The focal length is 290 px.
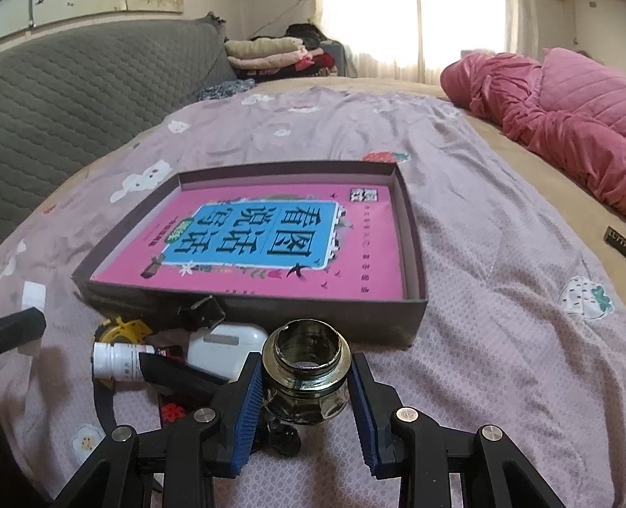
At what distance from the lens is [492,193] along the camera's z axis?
32.5 cm

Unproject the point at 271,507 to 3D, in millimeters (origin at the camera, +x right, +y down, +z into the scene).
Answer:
(-20, 123, 97)

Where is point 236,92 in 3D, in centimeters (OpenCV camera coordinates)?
(-39.1, -86.1, 128.6)

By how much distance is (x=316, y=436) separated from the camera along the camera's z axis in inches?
5.20

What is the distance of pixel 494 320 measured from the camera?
172 mm

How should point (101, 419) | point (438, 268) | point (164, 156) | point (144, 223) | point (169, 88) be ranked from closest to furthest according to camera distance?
1. point (101, 419)
2. point (438, 268)
3. point (144, 223)
4. point (164, 156)
5. point (169, 88)

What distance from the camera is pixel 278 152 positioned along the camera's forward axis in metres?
0.464

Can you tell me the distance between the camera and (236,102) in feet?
2.797

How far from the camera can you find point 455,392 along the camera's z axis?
0.133 m

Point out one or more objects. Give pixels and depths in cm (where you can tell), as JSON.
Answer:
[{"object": "small dark tag", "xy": [623, 250]}, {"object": "shallow dark box", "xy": [416, 243], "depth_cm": 20.0}, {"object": "white earbud case", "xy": [226, 347], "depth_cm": 16.5}, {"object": "grey padded headboard", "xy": [37, 123]}, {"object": "small open glass jar", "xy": [306, 371]}, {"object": "purple bedsheet", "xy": [499, 340], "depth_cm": 15.4}]

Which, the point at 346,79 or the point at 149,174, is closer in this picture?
the point at 149,174

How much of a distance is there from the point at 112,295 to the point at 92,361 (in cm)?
6.6

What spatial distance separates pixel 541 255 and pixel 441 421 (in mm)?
208

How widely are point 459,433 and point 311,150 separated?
1.478 feet

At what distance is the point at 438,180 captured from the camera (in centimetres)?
34.7

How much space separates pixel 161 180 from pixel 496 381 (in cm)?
52.2

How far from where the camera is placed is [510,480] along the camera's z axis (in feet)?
0.131

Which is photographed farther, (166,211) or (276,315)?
(166,211)
